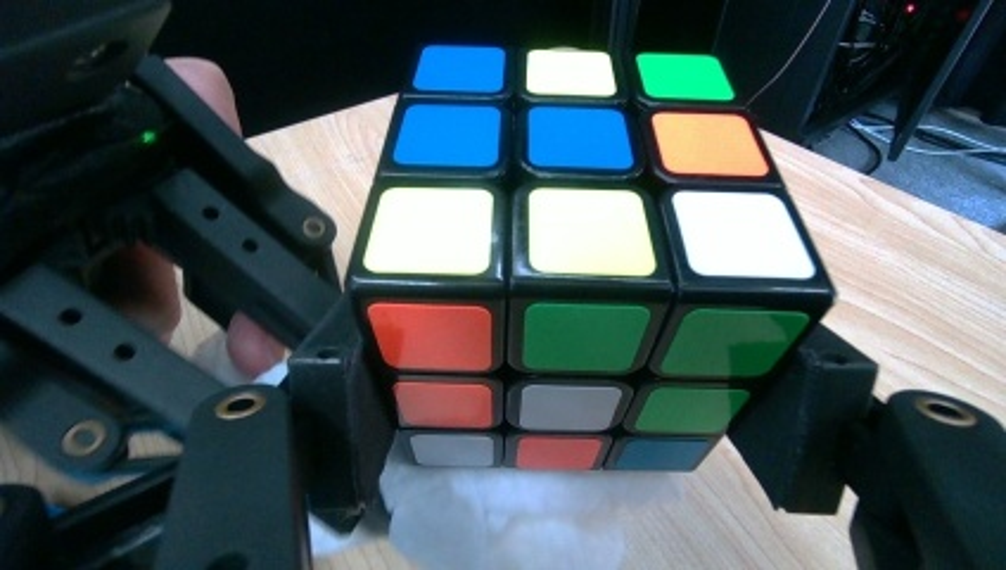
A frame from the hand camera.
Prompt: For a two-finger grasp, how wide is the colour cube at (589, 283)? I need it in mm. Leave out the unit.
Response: 50

